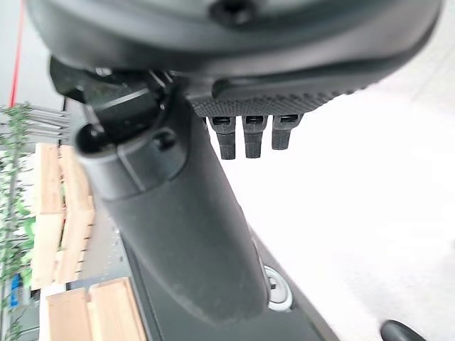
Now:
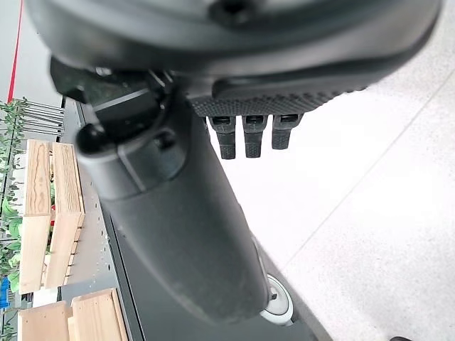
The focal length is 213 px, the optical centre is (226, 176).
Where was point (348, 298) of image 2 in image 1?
[342, 287]
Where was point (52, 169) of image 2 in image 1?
[62, 171]
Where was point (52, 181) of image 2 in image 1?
[62, 182]
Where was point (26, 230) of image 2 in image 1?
[40, 228]
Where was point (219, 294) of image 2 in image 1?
on the gripper
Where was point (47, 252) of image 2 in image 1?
[60, 248]
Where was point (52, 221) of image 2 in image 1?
[64, 219]
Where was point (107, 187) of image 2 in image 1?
on the gripper
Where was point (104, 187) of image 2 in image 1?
on the gripper
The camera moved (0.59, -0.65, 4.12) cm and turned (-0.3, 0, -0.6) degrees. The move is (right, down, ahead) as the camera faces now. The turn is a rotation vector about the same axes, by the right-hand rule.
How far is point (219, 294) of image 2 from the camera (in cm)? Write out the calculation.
Match in image 1: it moves with the camera, so can't triangulate
Depth ≈ 7.5 cm
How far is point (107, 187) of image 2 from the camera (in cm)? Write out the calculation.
Match in image 1: it moves with the camera, so can't triangulate
Depth ≈ 5.5 cm
